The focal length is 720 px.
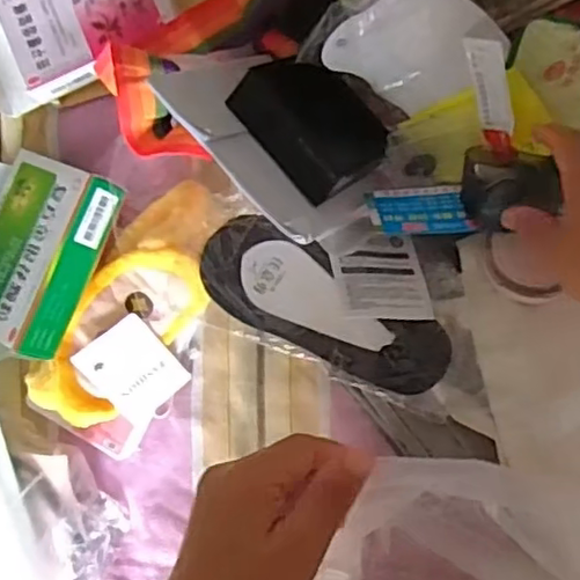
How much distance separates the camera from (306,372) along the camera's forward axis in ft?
1.966

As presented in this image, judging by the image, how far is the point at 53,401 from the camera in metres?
0.604

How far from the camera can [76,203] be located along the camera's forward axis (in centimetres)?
56.3

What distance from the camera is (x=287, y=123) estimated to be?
0.503 metres

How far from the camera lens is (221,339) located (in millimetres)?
612

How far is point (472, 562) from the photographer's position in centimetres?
50.7

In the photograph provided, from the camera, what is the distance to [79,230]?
56.2cm

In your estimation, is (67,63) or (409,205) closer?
(409,205)

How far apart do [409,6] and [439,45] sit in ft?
0.124

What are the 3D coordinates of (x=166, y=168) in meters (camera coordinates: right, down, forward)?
(-0.102, -0.100, 0.593)

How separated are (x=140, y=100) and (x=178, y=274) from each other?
13.4 centimetres

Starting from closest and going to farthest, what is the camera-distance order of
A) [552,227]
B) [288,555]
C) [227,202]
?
[288,555]
[552,227]
[227,202]

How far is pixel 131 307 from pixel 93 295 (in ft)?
0.105

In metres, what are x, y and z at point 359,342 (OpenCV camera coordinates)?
(0.050, 0.038, 0.514)

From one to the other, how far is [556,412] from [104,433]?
0.373 metres

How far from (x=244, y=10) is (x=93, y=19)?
0.414 ft

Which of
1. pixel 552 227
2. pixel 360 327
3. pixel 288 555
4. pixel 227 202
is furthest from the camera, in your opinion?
pixel 227 202

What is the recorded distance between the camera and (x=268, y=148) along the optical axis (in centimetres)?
51.6

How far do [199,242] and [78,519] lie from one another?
0.260 metres

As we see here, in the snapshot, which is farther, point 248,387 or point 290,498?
point 248,387

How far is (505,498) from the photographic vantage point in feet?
1.378

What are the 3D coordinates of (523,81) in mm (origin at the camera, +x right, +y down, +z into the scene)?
(157, -140, 488)

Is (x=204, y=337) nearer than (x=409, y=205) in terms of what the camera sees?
No
